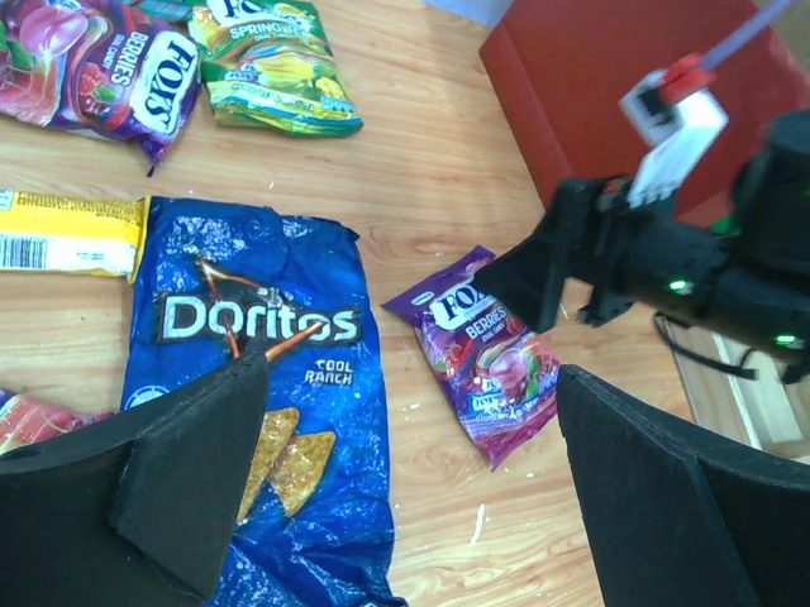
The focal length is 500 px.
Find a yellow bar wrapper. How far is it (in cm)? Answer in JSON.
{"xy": [70, 234], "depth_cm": 30.6}
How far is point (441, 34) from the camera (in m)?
0.604
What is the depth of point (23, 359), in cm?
28.9
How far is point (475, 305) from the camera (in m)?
0.439
